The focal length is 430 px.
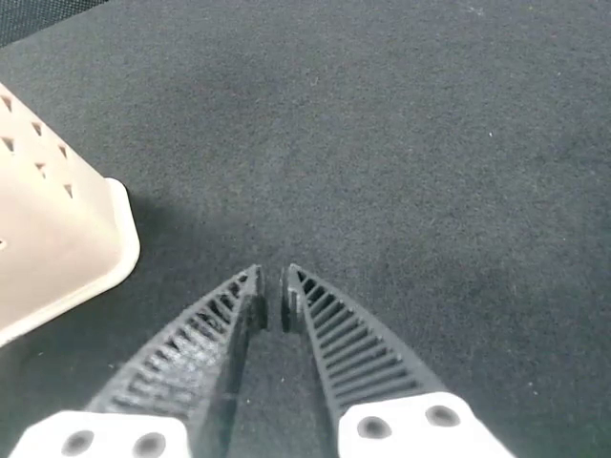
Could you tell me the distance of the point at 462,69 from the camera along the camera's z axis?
215 mm

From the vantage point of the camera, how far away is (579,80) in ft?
0.639

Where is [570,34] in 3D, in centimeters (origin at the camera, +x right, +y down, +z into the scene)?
(13.0, -9.0, 20.8)

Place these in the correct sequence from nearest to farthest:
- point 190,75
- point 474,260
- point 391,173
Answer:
1. point 474,260
2. point 391,173
3. point 190,75

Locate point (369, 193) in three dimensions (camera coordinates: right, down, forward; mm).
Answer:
(32, -13, 196)

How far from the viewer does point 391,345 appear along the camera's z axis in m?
0.096

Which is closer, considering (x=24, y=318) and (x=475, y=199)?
(x=475, y=199)

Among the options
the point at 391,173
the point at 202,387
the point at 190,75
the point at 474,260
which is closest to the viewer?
the point at 202,387

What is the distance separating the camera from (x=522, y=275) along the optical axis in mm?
163

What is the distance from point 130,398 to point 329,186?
0.138 m

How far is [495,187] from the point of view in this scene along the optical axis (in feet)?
0.596

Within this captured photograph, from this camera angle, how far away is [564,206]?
0.170m

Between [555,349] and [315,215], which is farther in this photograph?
[315,215]

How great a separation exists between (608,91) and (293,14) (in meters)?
0.175

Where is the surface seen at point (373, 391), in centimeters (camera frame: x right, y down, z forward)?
(1.5, 3.4, 8.7)

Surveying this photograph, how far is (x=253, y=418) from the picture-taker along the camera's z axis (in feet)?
0.541

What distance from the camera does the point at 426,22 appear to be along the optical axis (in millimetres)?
236

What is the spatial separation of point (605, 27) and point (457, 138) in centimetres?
9.2

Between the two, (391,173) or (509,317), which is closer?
(509,317)

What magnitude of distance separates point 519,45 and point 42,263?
0.791 ft

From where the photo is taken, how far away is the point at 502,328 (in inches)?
6.15

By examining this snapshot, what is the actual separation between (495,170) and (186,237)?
144 millimetres

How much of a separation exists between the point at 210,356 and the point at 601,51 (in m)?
0.218
